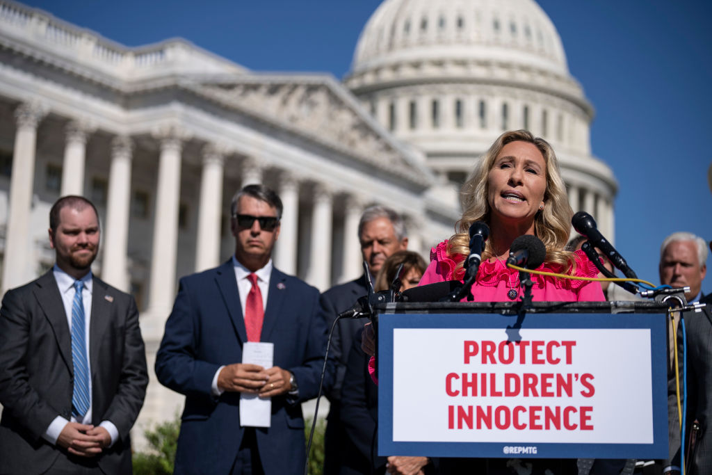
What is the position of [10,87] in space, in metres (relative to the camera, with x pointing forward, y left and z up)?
(31.64, 12.13, 5.28)

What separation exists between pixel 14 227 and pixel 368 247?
2607cm

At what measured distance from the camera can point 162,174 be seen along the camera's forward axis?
3534 cm

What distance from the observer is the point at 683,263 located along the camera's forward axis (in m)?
7.83

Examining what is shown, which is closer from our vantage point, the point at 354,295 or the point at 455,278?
the point at 455,278

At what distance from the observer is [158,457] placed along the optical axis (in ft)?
39.5

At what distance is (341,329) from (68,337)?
2.26 metres

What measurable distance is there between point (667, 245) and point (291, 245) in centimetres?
3321

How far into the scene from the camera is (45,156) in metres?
36.3

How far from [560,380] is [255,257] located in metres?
3.58

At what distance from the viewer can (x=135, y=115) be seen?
1419 inches

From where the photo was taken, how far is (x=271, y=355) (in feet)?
20.5

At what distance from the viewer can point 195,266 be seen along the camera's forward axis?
4184 centimetres

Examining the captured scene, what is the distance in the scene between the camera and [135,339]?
6.80m

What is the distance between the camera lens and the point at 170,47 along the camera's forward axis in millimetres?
36438

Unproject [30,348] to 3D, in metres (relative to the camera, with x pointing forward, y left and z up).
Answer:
(6.28, 2.27, -0.78)

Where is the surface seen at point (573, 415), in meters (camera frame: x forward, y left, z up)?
(3.46, -0.83, -0.68)

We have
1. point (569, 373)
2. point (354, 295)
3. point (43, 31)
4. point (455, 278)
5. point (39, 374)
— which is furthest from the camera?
point (43, 31)

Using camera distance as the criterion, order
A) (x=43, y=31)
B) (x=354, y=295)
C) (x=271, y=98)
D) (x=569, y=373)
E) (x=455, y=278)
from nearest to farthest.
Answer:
(x=569, y=373), (x=455, y=278), (x=354, y=295), (x=43, y=31), (x=271, y=98)

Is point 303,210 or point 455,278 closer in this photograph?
point 455,278

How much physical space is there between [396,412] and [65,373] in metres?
3.56

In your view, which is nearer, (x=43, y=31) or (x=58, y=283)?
(x=58, y=283)

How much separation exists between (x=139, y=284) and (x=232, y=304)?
34317 mm
